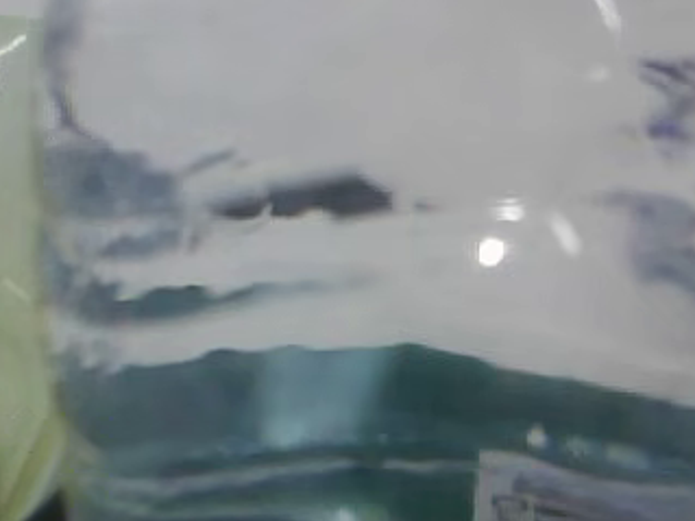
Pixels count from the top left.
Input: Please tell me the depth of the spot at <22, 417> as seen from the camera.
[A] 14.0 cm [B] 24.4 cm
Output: B
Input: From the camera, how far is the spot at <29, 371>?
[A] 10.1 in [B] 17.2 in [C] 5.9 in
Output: A
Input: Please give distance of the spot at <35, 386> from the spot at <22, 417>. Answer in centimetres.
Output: 1.0 cm.
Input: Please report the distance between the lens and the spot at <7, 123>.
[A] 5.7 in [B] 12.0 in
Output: B
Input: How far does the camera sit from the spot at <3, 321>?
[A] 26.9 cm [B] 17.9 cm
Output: A
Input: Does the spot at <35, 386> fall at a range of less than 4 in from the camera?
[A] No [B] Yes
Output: A
